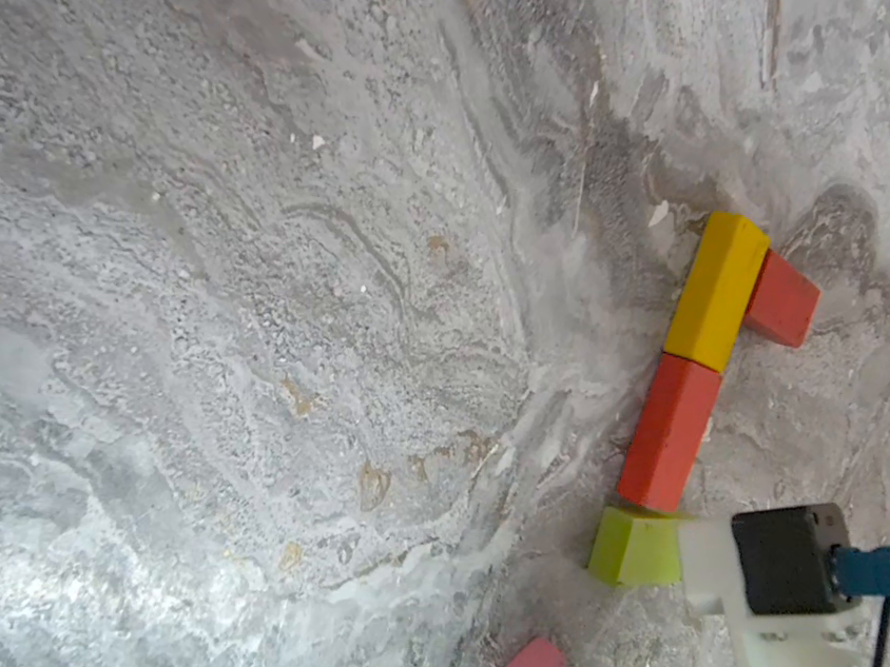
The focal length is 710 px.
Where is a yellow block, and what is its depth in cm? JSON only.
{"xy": [737, 242], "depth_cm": 29.3}
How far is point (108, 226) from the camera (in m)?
0.16
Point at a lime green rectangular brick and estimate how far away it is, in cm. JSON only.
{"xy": [638, 558], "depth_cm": 30.4}
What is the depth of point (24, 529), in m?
0.17
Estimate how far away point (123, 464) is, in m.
0.18
